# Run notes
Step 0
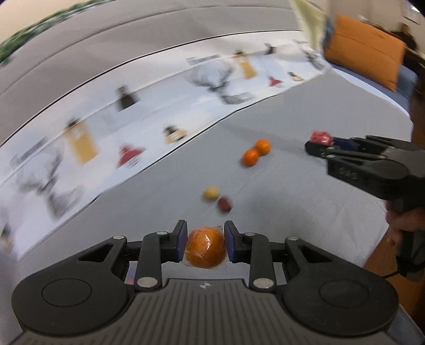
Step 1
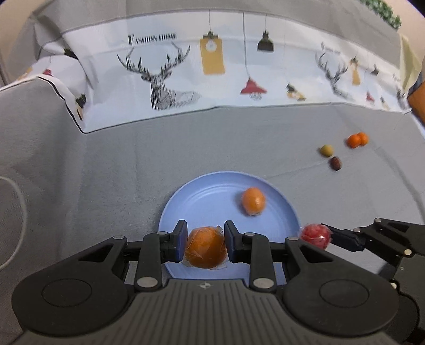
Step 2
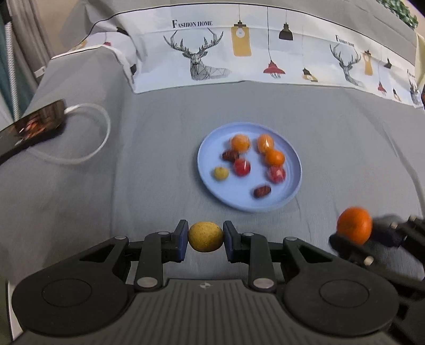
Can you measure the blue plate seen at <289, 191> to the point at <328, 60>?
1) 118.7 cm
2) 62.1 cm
2)
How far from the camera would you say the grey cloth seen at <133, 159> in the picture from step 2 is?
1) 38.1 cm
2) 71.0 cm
1)
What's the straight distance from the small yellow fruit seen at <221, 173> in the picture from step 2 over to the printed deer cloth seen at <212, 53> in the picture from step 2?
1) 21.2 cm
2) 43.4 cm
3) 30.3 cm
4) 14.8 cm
2)
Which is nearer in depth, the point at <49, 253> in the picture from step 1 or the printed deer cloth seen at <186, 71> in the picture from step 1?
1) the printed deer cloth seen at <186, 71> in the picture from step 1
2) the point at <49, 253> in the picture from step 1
2)
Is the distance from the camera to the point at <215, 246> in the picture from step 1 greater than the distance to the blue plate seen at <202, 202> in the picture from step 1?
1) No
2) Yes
1)
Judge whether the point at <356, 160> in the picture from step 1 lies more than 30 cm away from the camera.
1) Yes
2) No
1)
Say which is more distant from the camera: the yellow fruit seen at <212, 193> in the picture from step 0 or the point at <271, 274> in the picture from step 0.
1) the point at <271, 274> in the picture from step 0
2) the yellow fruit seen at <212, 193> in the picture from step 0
2)
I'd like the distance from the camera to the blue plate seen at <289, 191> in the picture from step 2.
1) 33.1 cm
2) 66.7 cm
1)
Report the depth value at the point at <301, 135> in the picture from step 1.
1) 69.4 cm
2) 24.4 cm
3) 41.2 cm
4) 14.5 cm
3)
